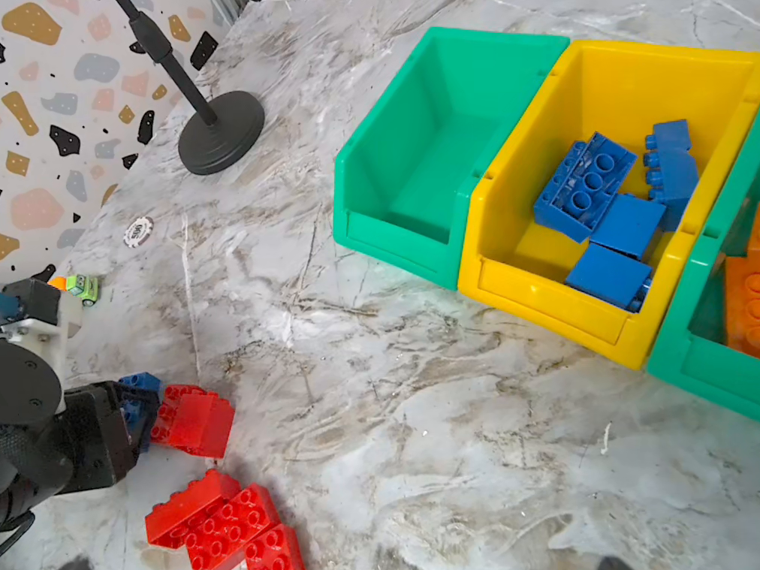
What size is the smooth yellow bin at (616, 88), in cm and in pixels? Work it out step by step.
True size ≈ 18.2 cm
Edge pixels: (539, 323), (662, 45)
Apparent size = sqrt((662 - 539)^2 + (323 - 45)^2) = 304 px
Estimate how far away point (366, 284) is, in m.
0.425
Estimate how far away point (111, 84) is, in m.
0.692
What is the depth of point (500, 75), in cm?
40.5
